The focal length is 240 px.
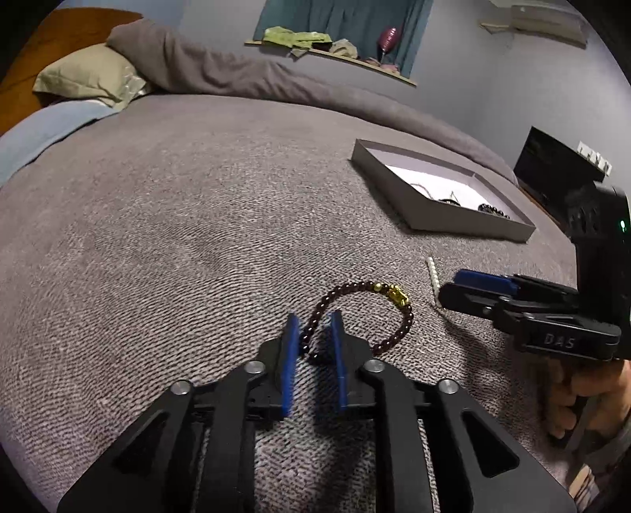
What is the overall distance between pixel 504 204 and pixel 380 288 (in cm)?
39.3

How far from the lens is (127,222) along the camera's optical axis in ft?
0.489

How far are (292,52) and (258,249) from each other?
2.214 metres

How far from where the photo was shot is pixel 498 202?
364mm

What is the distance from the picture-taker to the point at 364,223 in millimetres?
215

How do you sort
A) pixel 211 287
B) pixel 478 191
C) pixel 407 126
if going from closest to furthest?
pixel 211 287, pixel 478 191, pixel 407 126

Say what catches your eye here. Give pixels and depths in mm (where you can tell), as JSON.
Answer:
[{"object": "dark red bead bracelet", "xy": [365, 312]}, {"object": "black screen", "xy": [560, 174]}, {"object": "clip", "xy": [434, 278], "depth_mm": 180}, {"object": "rolled grey blanket", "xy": [245, 75], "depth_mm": 615}]

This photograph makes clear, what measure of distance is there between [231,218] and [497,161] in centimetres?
116.7

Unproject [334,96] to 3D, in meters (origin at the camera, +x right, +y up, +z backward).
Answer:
(0.062, 0.543, -0.672)

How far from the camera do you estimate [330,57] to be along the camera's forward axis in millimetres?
1605

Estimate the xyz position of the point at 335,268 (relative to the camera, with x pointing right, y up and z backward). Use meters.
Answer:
(0.013, -0.005, -0.164)

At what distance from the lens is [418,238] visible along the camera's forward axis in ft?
0.727

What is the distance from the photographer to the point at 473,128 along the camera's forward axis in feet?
6.007

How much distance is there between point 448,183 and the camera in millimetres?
394

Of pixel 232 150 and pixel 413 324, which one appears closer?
pixel 413 324

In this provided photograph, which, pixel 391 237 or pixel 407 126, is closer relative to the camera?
pixel 391 237

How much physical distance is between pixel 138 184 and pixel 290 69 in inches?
31.60

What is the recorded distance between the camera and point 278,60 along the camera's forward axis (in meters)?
1.561
